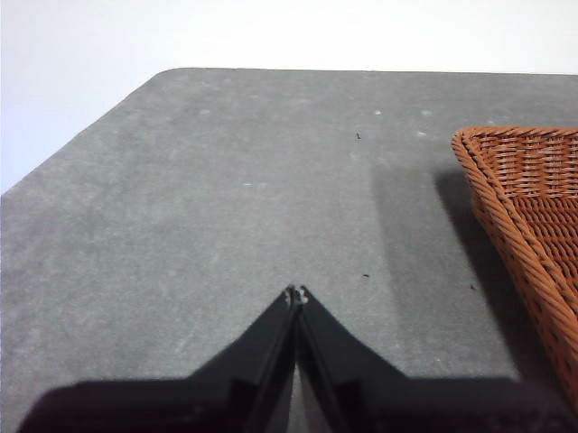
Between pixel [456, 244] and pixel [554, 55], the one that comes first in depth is pixel [456, 244].
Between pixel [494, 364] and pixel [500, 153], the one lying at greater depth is pixel [500, 153].
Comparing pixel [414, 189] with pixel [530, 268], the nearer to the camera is pixel [530, 268].
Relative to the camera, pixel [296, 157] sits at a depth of 17.8 in.
